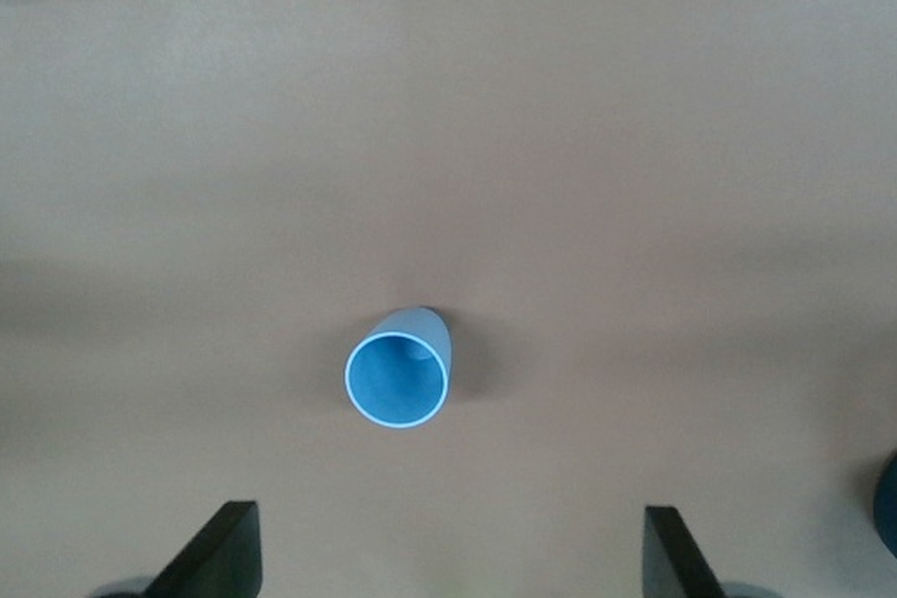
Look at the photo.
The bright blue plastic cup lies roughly 411 mm from the fingertips.
